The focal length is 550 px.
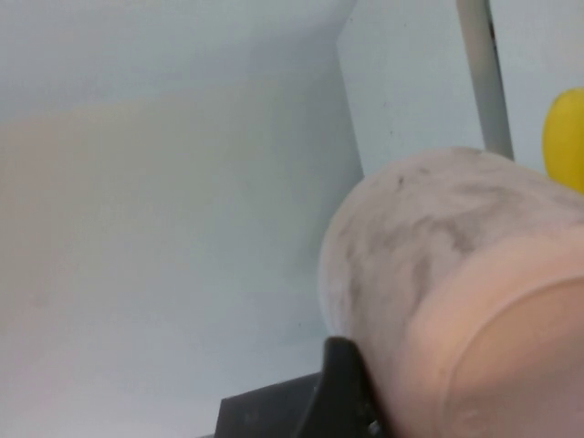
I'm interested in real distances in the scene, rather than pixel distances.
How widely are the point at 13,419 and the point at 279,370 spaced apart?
64.7 cm

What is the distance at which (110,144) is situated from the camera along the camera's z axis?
1303 millimetres

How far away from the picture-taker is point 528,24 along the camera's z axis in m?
0.53

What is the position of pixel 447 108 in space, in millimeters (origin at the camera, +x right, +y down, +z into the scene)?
(213, -167, 755)

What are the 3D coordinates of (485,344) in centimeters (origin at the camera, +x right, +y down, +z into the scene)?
(3.4, 2.0, 9.8)

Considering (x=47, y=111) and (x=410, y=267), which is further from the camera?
(x=47, y=111)

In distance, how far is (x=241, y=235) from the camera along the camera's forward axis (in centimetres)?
134.6

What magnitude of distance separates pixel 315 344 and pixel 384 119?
600 millimetres

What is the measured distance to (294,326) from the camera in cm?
136.0

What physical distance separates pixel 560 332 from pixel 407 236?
1.35 inches

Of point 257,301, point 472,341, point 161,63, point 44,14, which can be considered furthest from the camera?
point 257,301

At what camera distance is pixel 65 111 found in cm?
131.1

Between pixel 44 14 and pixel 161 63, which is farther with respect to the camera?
pixel 161 63

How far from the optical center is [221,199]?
4.398ft

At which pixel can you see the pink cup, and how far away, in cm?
[456,275], 9.9 cm

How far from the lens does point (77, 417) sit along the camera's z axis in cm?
132.8

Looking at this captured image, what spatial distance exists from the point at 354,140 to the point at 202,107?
1.243 feet

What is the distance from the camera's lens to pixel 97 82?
1188 mm
